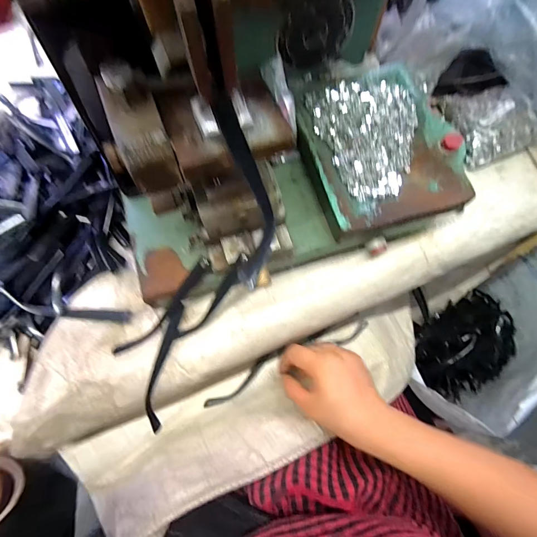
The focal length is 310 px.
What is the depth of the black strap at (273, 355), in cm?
45.9
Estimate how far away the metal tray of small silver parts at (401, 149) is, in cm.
35.9
